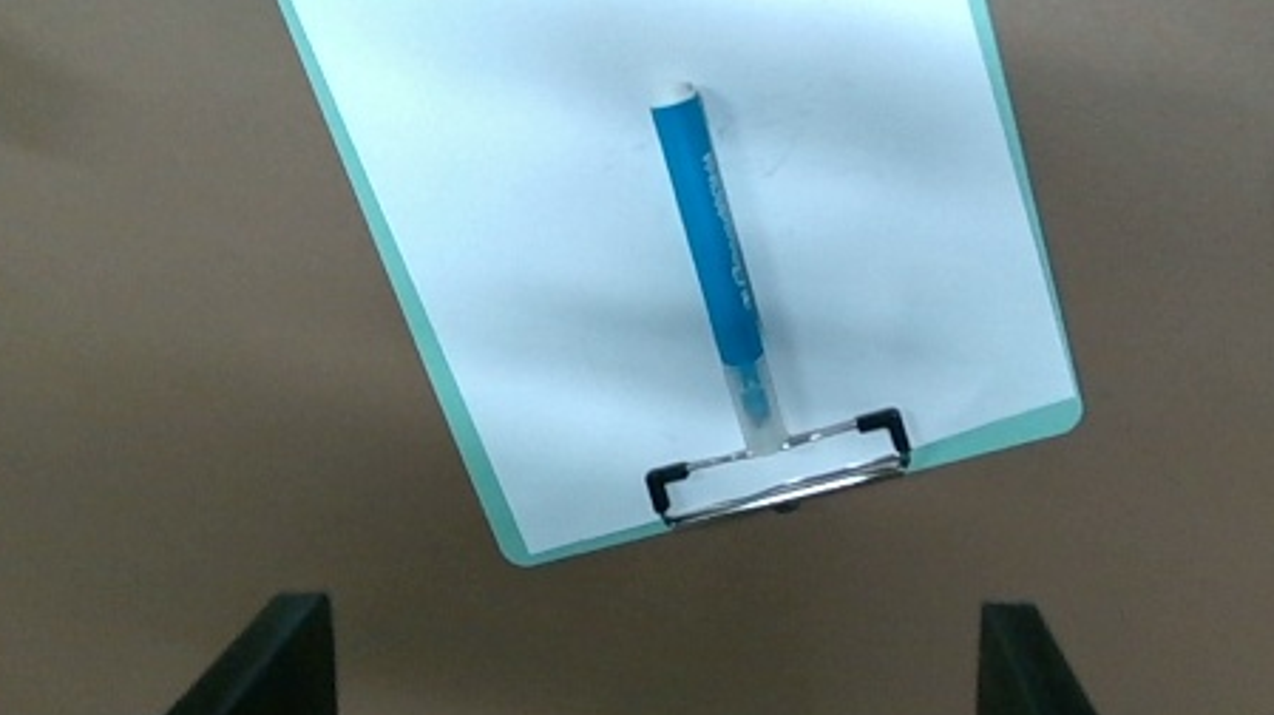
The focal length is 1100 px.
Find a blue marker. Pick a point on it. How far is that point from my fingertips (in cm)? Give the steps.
Where the fingertips would meet: pixel (666, 629), depth ~ 16.4 cm
Blue marker: pixel (679, 117), depth ~ 35.3 cm
Ahead = object depth - fingertip depth = 35.3 - 16.4 = 18.9 cm
Right of the fingertips ~ -0.8 cm
Down from the fingertips ~ -9.6 cm
Straight-line distance = sqrt(ahead**2 + right**2 + down**2) = sqrt(18.9**2 + (-0.8)**2 + (-9.6)**2) = 21.2 cm
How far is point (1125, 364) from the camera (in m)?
0.385
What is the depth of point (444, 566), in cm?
42.1
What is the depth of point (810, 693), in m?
0.429
